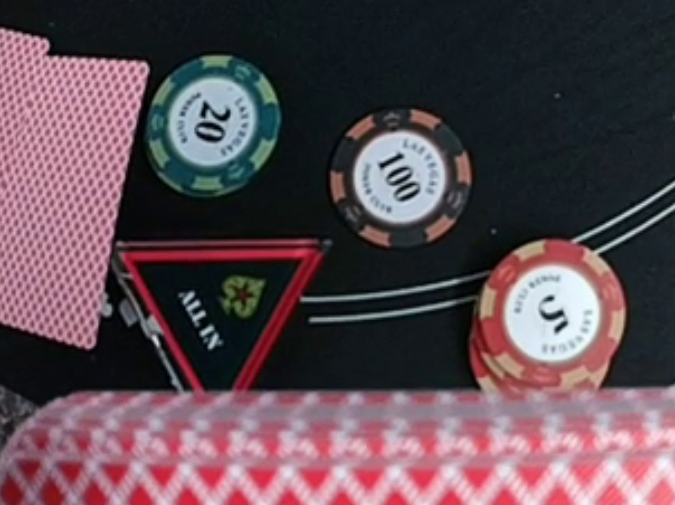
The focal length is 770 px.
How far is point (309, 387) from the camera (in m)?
0.223
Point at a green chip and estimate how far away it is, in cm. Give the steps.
Location: (213, 121)
Endpoints: (161, 177), (262, 75)
Size in pixels = √((262 − 161)² + (177 − 75)²) = 144 px
Actual size ≈ 4.1 cm
Distance = focal length × actual size ÷ size in pixels = 770 × 4.1 ÷ 144 = 21.9 cm
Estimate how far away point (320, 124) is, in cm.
22.1
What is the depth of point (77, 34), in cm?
22.9
